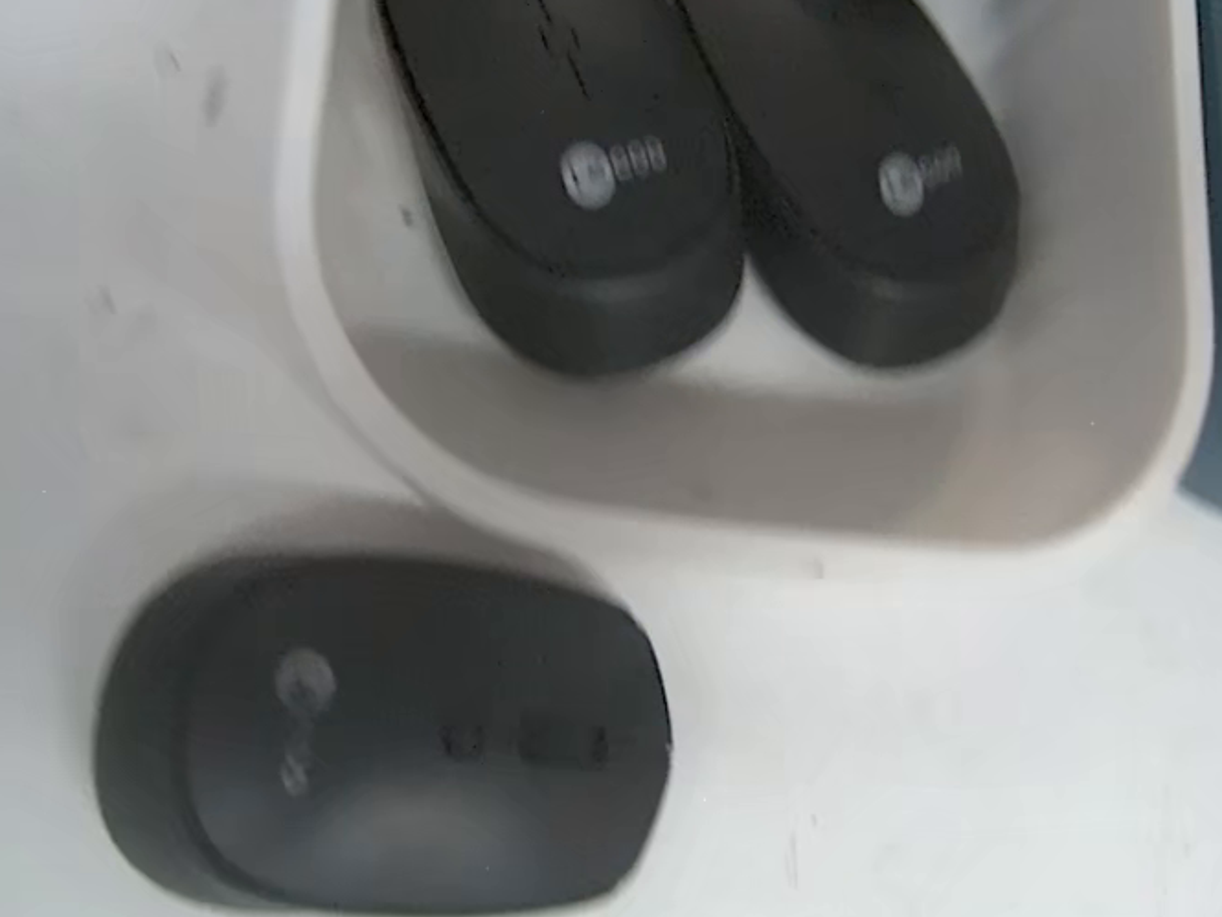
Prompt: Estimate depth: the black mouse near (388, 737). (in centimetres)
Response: approximately 20 centimetres

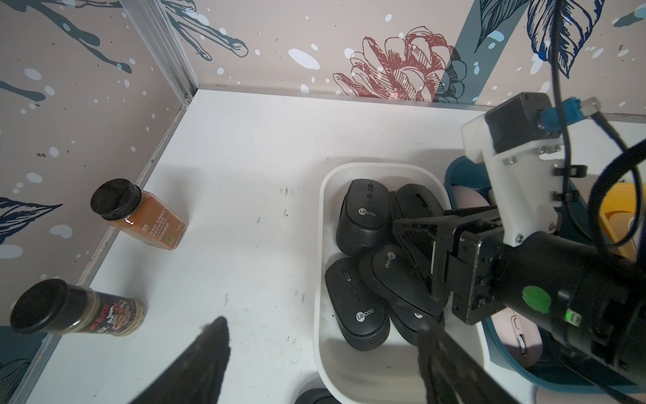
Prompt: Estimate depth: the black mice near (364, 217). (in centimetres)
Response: approximately 27 centimetres

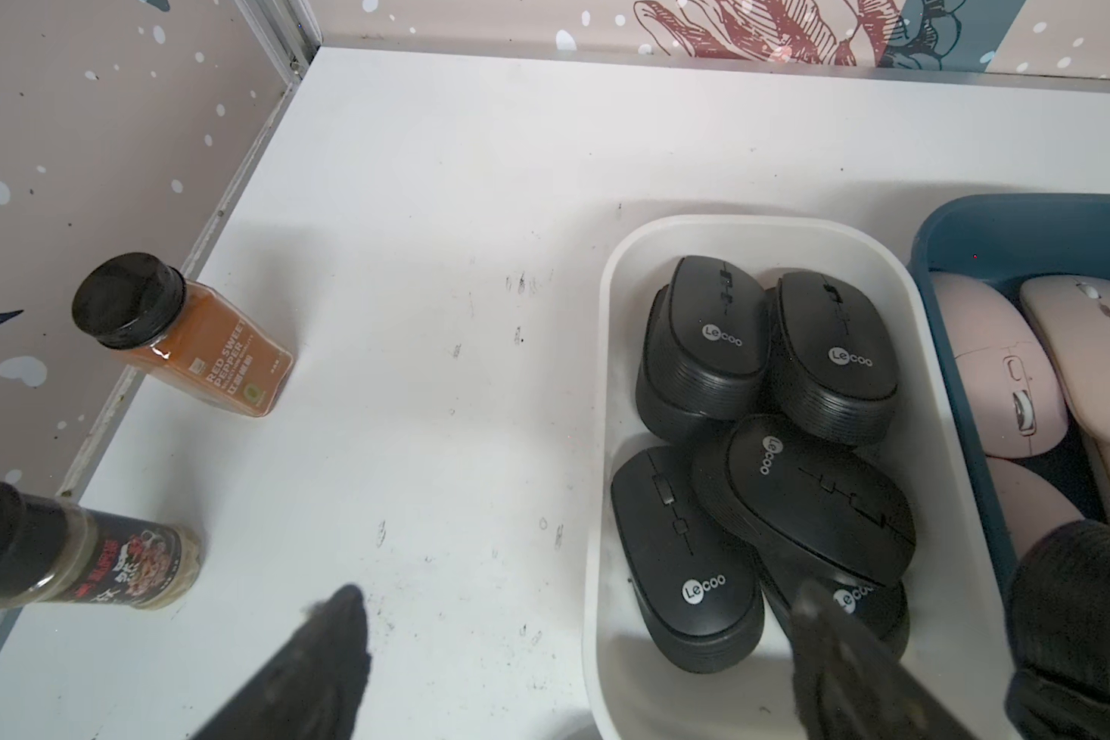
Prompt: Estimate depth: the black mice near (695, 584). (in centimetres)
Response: approximately 23 centimetres

